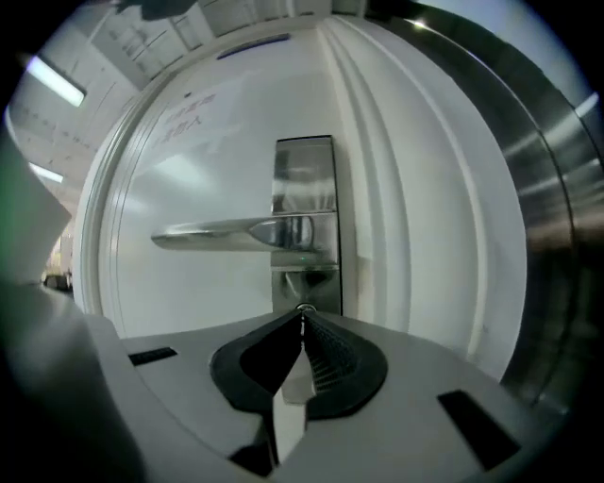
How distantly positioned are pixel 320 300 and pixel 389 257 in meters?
0.07

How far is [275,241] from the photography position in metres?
0.08

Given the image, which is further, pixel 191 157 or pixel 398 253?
pixel 191 157

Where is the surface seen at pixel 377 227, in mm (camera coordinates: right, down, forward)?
(58, -10, 104)

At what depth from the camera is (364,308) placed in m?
0.11

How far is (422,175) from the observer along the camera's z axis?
9.4 cm

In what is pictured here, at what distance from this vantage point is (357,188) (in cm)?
12.9

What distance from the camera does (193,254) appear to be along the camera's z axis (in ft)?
0.51

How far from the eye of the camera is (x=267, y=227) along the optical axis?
76 mm

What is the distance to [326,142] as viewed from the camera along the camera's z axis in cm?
14.4

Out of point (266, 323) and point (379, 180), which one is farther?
point (379, 180)

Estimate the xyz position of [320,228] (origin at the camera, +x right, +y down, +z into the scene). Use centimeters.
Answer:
(1.5, -1.1, 12.8)

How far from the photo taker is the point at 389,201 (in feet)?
0.34

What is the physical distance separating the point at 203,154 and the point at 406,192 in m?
0.27

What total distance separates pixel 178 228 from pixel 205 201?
99 millimetres

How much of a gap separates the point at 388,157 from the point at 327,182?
0.06 metres

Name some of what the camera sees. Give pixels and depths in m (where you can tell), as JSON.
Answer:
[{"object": "white panelled door", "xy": [189, 170], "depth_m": 0.175}, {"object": "long steel lever handle", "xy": [226, 231], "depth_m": 0.077}, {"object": "tall brushed-steel lock plate", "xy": [304, 170], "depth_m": 0.144}, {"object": "small pale metal key", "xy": [304, 308]}]

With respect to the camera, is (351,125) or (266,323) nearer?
(266,323)
